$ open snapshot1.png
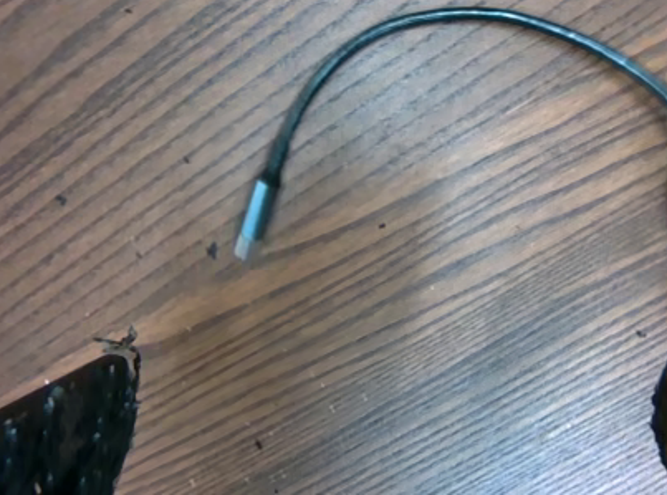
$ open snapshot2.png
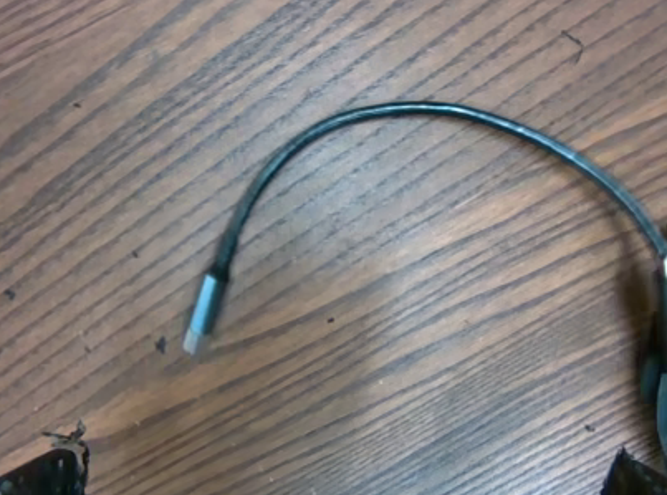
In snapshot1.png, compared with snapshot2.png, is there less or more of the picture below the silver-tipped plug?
more
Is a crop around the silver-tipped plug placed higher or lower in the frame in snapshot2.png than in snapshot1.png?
lower
